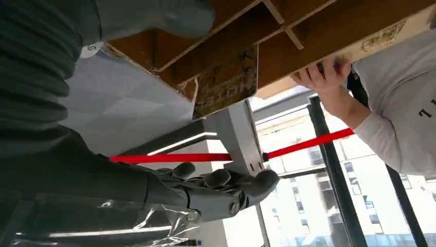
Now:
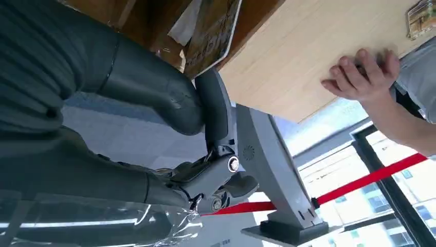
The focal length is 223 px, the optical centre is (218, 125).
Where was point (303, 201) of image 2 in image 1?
[255, 156]
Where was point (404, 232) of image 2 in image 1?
[329, 180]
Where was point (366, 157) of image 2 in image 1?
[316, 119]
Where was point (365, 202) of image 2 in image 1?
[306, 156]
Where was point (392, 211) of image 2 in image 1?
[324, 166]
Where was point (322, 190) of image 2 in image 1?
[273, 144]
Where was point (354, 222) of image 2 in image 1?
[294, 171]
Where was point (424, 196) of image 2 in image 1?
[352, 155]
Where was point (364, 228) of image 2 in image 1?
[300, 176]
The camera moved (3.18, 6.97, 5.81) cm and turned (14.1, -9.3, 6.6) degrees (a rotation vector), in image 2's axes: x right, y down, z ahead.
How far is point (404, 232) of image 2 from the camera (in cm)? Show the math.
In image 1: (329, 180)
Lens distortion: small
With the camera's turn undone = (329, 180) rotated by (-14.1, 9.3, -6.6) degrees = (404, 235)
Shift in y = 235 - 232 = 3 px, too small to triangulate
Depth: about 266.9 cm
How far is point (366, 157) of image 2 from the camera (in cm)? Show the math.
In image 1: (316, 119)
Lens distortion: small
With the camera's turn undone = (316, 119) rotated by (-14.1, 9.3, -6.6) degrees = (367, 162)
Shift in y = 162 - 157 = 5 px, too small to triangulate
Depth: about 292.7 cm
